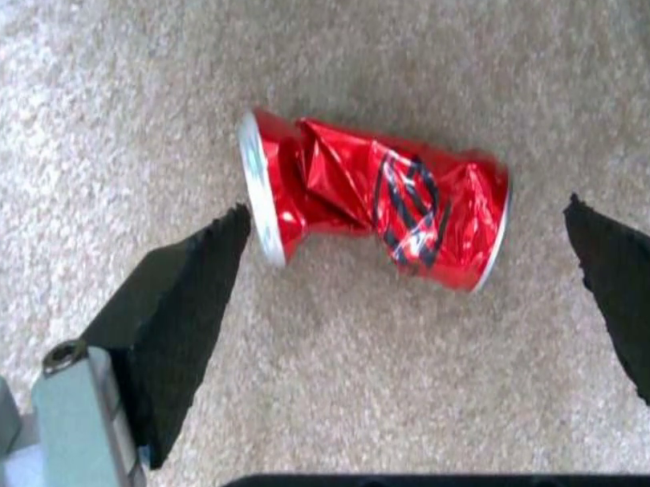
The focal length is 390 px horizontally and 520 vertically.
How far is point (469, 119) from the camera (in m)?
0.22
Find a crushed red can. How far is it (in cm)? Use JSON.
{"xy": [379, 196], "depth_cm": 17.2}
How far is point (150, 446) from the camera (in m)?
0.08
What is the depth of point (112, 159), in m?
0.18
